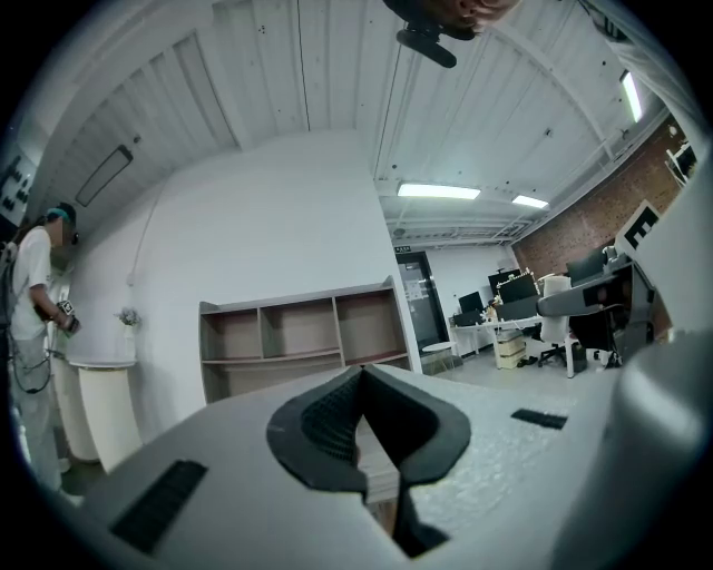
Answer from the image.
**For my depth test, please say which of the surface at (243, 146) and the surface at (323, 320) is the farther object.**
surface at (243, 146)

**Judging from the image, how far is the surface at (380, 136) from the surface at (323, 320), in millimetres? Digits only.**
1956

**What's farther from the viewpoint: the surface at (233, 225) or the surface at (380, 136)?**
surface at (380, 136)

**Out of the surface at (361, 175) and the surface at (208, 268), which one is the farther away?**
surface at (361, 175)

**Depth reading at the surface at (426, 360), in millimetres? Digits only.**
2415

